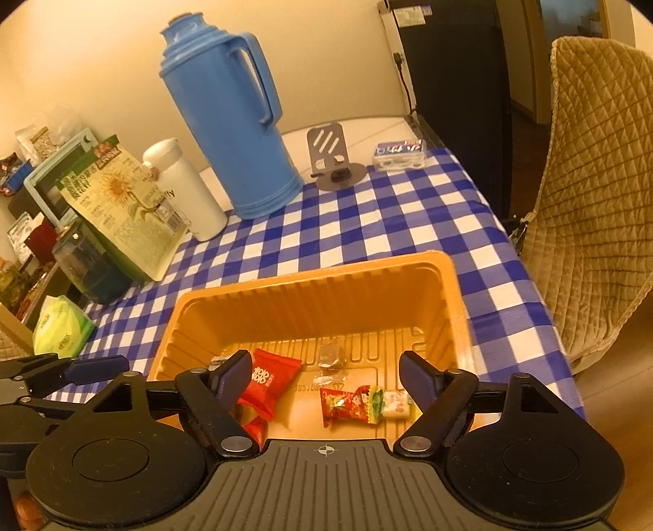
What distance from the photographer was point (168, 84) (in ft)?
1.083

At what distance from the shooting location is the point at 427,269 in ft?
0.748

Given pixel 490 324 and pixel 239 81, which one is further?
pixel 239 81

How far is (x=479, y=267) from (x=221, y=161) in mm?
386

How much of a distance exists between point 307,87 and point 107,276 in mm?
897

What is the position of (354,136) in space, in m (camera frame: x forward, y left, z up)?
(0.589, -0.061, 0.307)

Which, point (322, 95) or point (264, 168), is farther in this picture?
point (322, 95)

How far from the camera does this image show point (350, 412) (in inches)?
8.68

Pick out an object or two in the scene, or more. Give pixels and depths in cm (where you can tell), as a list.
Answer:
- green packet (61, 331)
- red packet (272, 378): 25.3 cm
- orange plastic tray (310, 282): 25.8 cm
- tall blue thermos (233, 135): 39.1 cm
- sunflower-seed bag (118, 204): 43.5 cm
- small clear wrapped candy (331, 355)

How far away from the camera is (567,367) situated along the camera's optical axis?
0.638 ft

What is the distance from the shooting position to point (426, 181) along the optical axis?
408 millimetres

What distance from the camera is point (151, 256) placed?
1.536 ft

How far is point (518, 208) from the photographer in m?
1.331

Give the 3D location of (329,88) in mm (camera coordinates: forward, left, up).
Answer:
(931, -16, 689)

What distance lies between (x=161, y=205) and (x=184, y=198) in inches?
5.00

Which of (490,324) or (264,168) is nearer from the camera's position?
(490,324)

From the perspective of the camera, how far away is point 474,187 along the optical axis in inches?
14.87

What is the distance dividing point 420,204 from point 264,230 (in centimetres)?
23.1
